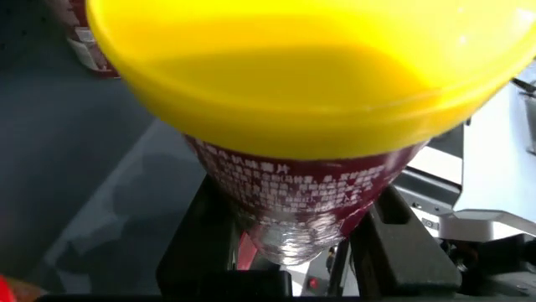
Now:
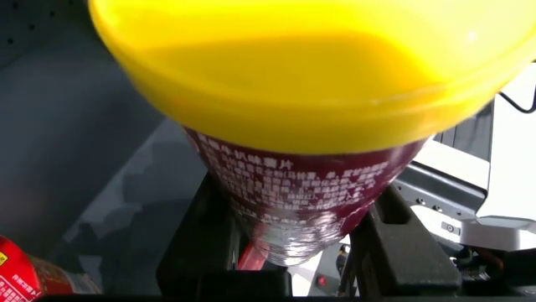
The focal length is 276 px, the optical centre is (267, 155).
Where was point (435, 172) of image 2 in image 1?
[414, 171]
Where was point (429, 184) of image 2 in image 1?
[408, 182]
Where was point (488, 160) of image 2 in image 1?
[461, 157]
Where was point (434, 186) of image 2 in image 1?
[413, 184]
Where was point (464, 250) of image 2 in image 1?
[443, 244]
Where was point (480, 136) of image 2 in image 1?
[452, 136]
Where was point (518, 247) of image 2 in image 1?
[492, 237]
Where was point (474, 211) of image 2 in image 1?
[451, 206]
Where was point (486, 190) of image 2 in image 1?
[460, 185]
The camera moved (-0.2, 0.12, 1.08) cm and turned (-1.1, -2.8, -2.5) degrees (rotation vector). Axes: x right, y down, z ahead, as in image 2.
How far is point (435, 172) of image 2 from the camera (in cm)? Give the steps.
In image 1: (414, 171)
Lens distortion: small
Without the rotation = (414, 171) rotated by (1.1, 2.8, 2.5) degrees = (431, 173)
Parallax in x = 431 − 435 = -4 px, too small to triangulate
Depth ≈ 42.3 cm
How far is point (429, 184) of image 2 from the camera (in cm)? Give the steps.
In image 1: (408, 182)
Lens distortion: small
Without the rotation = (408, 182) rotated by (1.1, 2.8, 2.5) degrees = (424, 184)
Parallax in x = 424 − 429 = -5 px, too small to triangulate
Depth ≈ 42.6 cm
